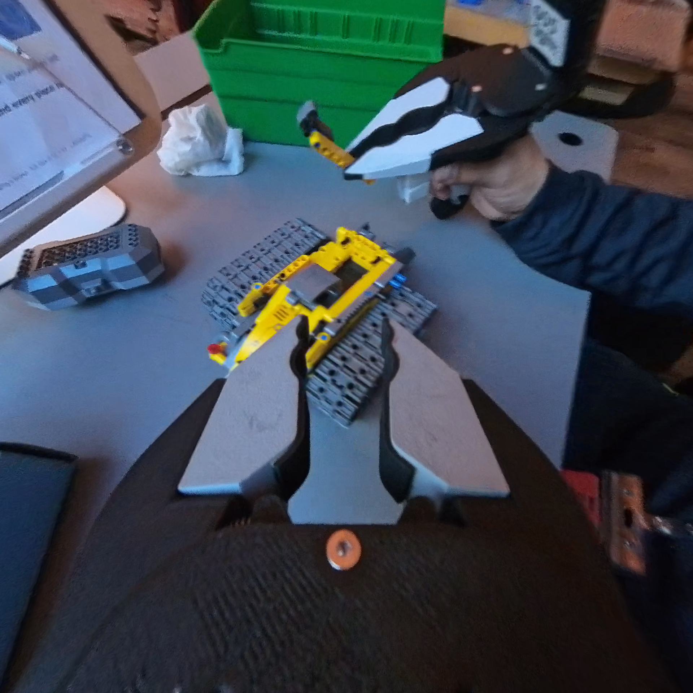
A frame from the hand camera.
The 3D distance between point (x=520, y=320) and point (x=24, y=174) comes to 43 cm.
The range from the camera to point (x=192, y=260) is 30 cm.
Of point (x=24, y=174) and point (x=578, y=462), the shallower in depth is point (x=24, y=174).
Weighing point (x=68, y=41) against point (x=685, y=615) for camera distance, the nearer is point (x=685, y=615).
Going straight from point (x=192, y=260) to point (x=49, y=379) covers 15 cm.
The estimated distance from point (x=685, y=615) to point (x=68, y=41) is 61 cm.
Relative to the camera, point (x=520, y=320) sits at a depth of 28 cm.
